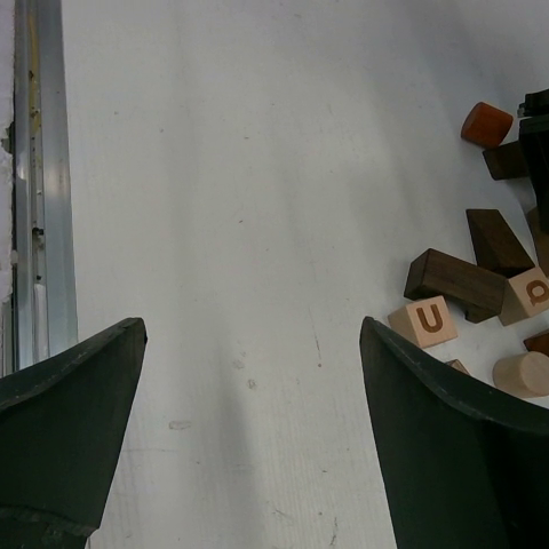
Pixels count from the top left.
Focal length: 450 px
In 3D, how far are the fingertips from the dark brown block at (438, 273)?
20.1 centimeters
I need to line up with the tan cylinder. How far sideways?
right: 17.4 centimeters
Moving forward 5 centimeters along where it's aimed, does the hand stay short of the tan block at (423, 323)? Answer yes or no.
yes
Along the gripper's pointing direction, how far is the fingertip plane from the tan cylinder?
5.5 centimeters
